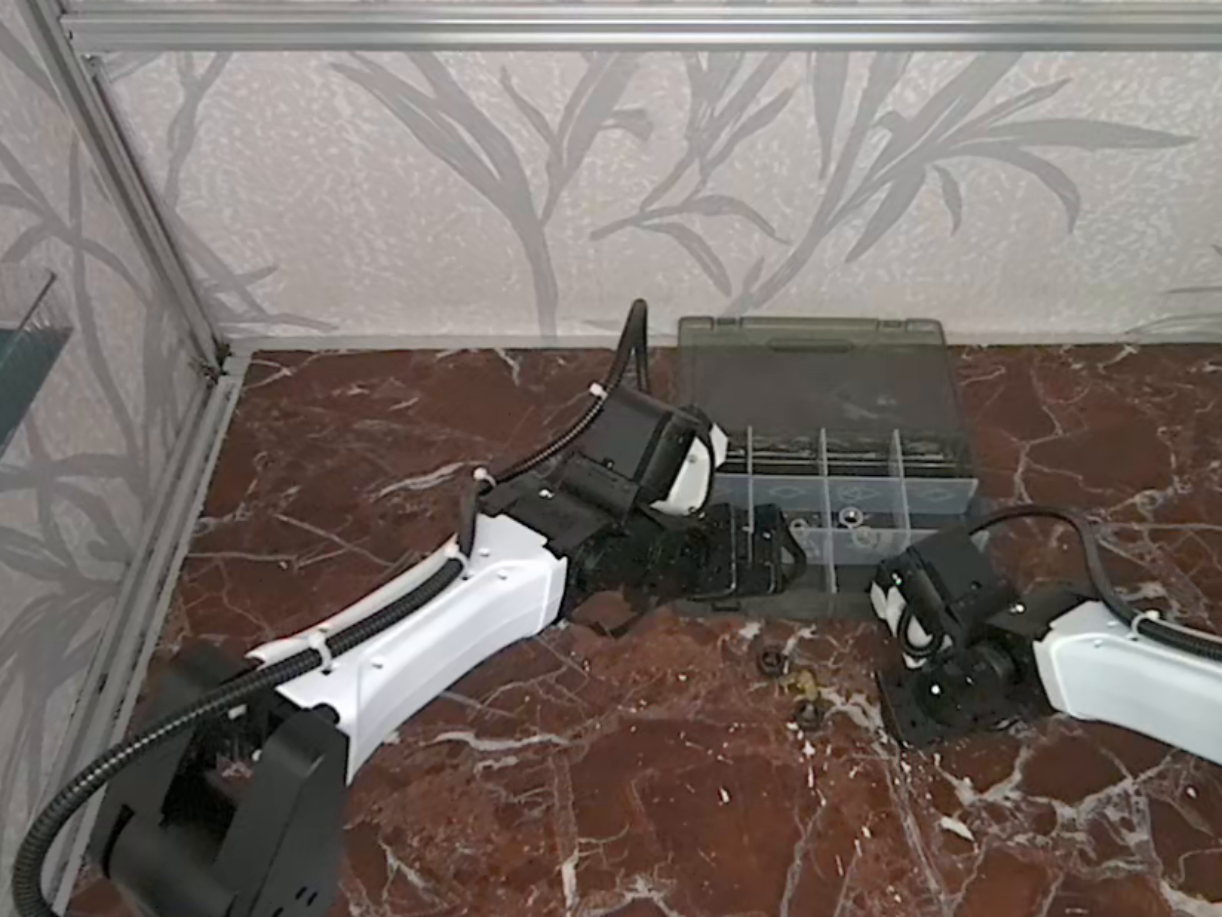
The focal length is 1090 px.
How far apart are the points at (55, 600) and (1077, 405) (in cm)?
103.9
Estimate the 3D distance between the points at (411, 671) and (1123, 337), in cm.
102.2
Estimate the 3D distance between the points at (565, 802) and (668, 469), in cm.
34.9
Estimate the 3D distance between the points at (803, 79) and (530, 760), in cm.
67.3
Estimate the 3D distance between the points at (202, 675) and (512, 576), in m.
0.17
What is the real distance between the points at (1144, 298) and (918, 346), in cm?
26.2
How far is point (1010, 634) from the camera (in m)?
0.67
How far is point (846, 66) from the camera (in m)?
1.03
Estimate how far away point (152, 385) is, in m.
1.17
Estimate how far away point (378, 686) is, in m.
0.51
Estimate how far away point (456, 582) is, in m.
0.57
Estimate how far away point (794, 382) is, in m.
1.25
